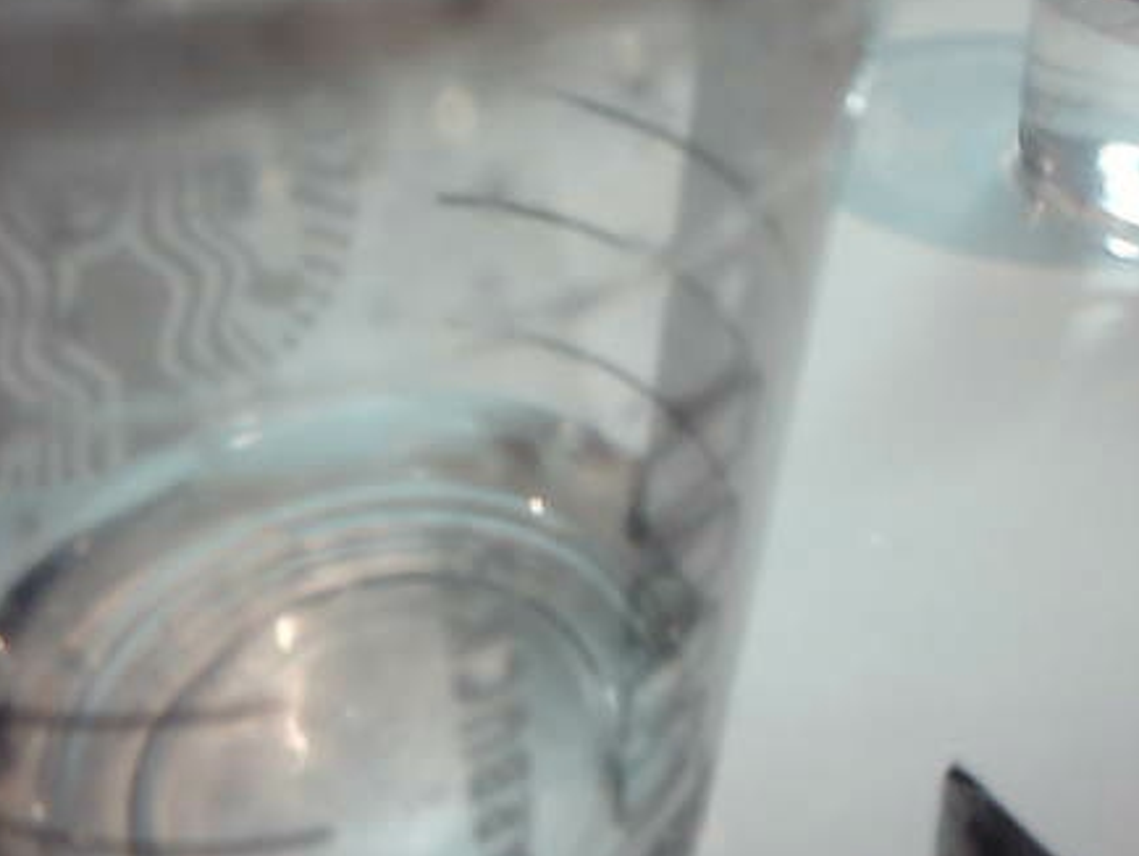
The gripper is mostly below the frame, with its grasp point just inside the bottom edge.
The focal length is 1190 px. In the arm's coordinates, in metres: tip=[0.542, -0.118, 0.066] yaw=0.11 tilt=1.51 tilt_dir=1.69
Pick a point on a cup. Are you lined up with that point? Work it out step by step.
Cup: at (295, 368)
Going straight down, the gripper lands: below the image
Error right in the image ≈ -0.043 m
Error up in the image ≈ 0.107 m
Image right, in the arm's axes = (cos(yaw), sin(yaw)) = (cos(0.11), sin(0.11)) = (0.994, 0.110)
Image up, in the arm's axes = (-sin(yaw), cos(yaw)) = (-0.110, 0.994)
Move = error right · image right + error up · image up = -0.043 · (0.994, 0.110) + 0.107 · (-0.110, 0.994) = (-0.055, 0.102) m
Goal = tip + move = (0.542, -0.118) + (-0.055, 0.102) = (0.487, -0.016) m
Distance to move = √((-0.055)² + 0.102²) = 0.116 m
Lined up (within 0.02 m)? 0.116 ≥ 0.02, so no
